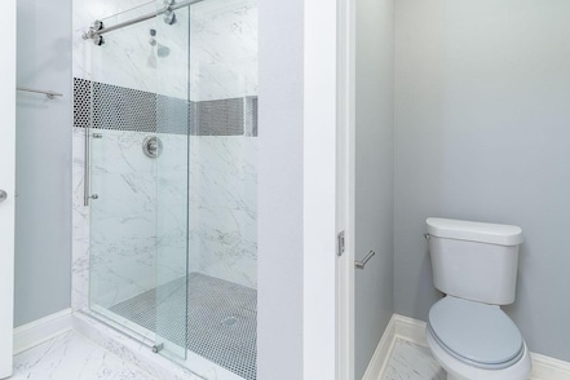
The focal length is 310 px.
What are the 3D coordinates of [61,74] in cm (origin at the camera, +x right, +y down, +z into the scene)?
(-137, -72, 192)

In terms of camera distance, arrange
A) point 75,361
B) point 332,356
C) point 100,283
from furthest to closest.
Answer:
point 100,283 > point 75,361 > point 332,356

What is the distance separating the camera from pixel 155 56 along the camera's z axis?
6.60ft

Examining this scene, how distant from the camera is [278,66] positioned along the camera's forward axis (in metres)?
0.82

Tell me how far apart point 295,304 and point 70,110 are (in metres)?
1.97

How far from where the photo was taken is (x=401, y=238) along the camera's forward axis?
189 centimetres

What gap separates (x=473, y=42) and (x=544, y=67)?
36cm

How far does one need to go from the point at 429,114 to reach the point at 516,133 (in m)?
0.43

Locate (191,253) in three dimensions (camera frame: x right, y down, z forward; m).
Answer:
(-0.67, 0.45, 2.33)

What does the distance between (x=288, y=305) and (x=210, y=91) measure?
1.88m

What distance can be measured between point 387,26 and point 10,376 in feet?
8.53

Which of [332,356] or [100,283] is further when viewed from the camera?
[100,283]

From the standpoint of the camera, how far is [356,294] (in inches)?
48.6

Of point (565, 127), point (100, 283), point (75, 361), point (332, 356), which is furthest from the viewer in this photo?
point (100, 283)

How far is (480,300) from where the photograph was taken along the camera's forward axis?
5.06 ft

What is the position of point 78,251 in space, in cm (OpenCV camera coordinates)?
(-134, 39, 210)

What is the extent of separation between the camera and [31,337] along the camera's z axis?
1.89 meters

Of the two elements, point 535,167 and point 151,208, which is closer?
point 535,167

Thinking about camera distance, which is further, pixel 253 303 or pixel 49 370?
pixel 253 303

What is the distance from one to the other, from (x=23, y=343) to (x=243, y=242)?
53.3 inches

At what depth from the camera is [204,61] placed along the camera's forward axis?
2259 mm

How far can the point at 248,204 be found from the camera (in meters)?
2.33

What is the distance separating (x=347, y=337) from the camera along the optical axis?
82 centimetres
